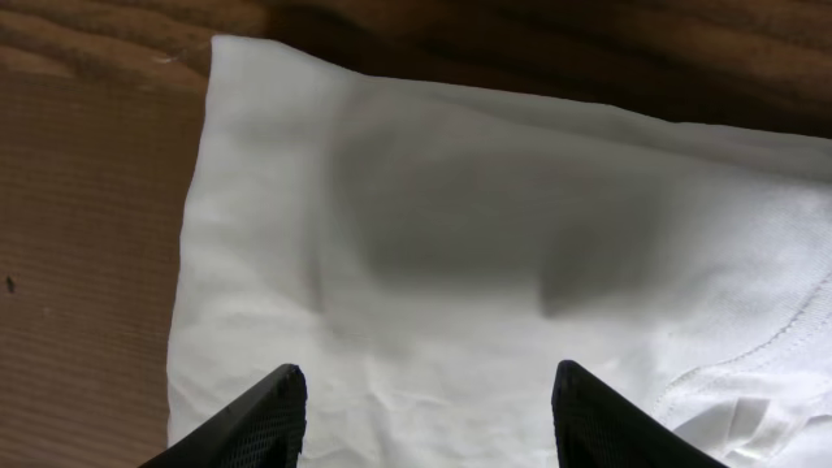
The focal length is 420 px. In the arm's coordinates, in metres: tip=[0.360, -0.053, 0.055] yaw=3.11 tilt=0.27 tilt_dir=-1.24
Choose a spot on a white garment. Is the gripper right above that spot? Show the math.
White garment: pixel (449, 235)
Going straight down, the gripper lands at: (427, 320)
Gap right in the image ≈ 0.005 m
Gap up in the image ≈ 0.026 m
Image right, in the arm's axes = (cos(yaw), sin(yaw)) = (cos(3.11), sin(3.11)) = (-1.000, 0.032)
Image up, in the arm's axes = (-sin(yaw), cos(yaw)) = (-0.032, -1.000)
Move = gap right * image right + gap up * image up = 0.005 * (-1.000, 0.032) + 0.026 * (-0.032, -1.000) = (-0.006, -0.026) m
Target = tip + move = (0.360, -0.053) + (-0.006, -0.026) = (0.354, -0.079) m
Distance to move = sqrt((-0.006)^2 + (-0.026)^2) = 0.027 m
Lined up (within 0.02 m)? 0.027 >= 0.02, so no
